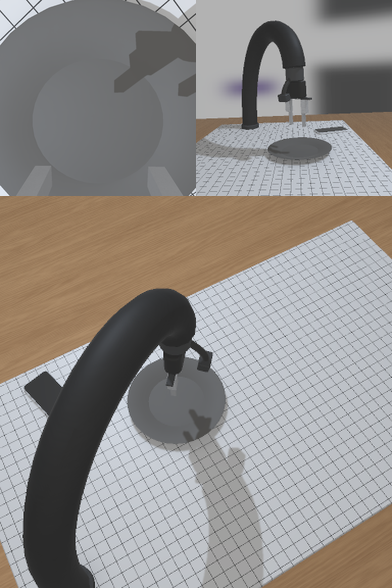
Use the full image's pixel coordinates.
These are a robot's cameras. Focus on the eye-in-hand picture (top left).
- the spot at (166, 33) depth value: 16.2 centimeters
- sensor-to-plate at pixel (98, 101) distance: 18.6 centimeters
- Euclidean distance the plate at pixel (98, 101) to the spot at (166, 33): 8.5 centimeters
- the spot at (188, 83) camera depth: 17.3 centimeters
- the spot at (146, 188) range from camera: 19.6 centimeters
